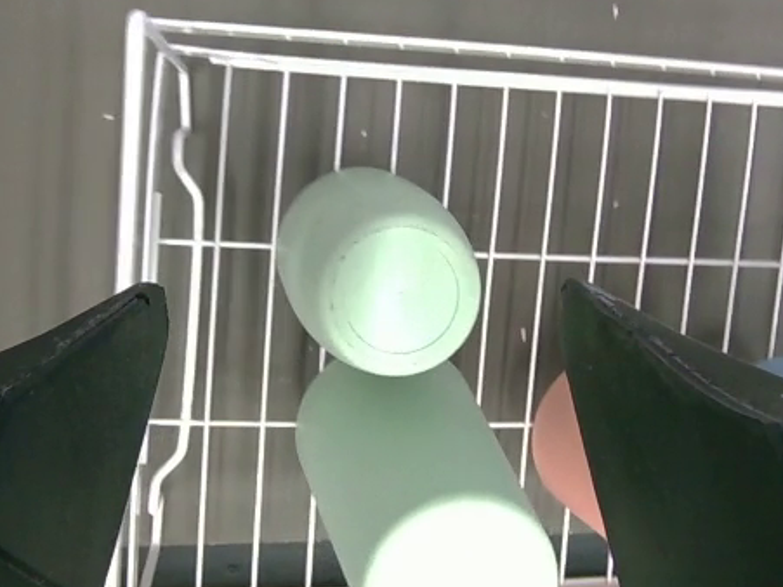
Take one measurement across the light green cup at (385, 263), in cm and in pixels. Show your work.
Physical span: about 5.9 cm
Endpoints: (313, 336), (442, 207)
Span in pixels = sqrt((442 - 313)^2 + (336 - 207)^2) = 182 px
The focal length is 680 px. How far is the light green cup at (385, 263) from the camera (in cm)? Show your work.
Distance from the camera = focal length * physical span / span in pixels = 680 * 5.9 / 182 = 22.0 cm
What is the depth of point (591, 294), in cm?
13.2
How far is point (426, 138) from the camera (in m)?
0.364
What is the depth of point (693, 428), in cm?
8.7
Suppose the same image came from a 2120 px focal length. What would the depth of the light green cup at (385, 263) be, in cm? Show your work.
Distance from the camera = focal length * physical span / span in pixels = 2120 * 5.9 / 182 = 68.7 cm
